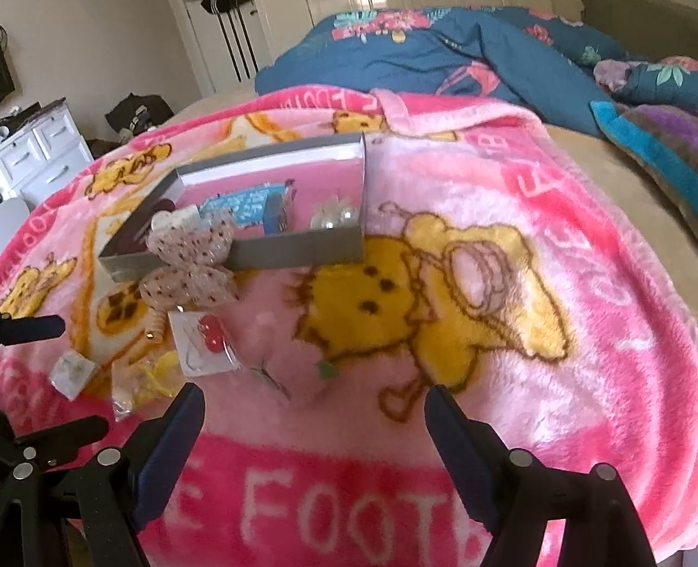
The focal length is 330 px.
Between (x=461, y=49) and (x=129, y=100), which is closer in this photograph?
(x=461, y=49)

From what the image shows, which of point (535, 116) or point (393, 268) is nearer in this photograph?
point (393, 268)

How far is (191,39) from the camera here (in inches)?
96.07

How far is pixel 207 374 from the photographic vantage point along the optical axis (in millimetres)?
215

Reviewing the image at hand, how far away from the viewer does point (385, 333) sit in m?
0.23

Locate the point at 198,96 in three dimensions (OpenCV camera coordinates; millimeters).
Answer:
(-1516, -2013, 2855)

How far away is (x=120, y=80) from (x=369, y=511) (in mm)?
2902

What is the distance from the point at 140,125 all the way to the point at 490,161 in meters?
2.25

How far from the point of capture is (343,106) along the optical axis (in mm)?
555

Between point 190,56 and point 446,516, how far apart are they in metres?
3.87

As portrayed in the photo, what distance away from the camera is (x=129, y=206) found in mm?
475

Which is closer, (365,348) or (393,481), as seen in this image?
(393,481)

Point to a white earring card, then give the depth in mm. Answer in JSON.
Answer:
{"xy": [71, 372], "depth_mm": 214}

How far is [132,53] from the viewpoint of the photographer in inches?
70.36

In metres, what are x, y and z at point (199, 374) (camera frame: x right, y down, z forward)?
(-0.100, 0.060, 0.202)

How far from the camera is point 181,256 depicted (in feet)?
0.86

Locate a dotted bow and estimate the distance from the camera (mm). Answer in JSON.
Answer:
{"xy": [190, 266], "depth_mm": 254}

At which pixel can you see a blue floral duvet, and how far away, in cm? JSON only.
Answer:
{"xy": [426, 49], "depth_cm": 52.3}

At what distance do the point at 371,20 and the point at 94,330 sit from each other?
747 mm

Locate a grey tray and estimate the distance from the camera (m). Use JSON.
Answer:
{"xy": [296, 253], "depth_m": 0.286}

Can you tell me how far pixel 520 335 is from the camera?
7.74 inches

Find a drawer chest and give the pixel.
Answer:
(36, 152)
